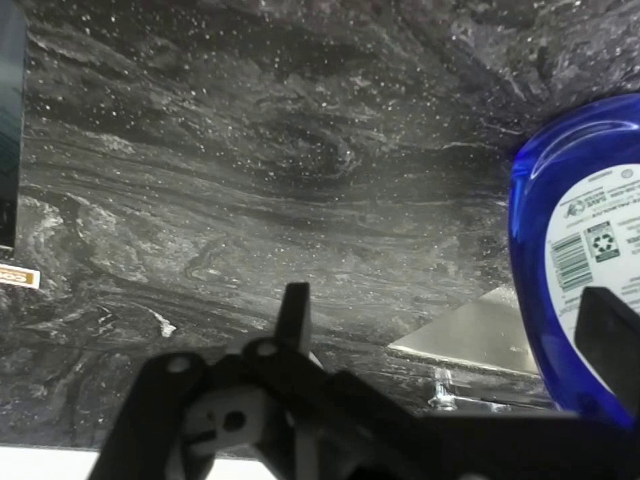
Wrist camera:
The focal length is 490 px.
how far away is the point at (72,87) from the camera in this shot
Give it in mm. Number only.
244
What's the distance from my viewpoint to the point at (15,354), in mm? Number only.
533
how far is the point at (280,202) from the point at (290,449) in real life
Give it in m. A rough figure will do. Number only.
0.23
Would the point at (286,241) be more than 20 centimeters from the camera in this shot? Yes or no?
yes
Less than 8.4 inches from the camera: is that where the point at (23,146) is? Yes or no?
no
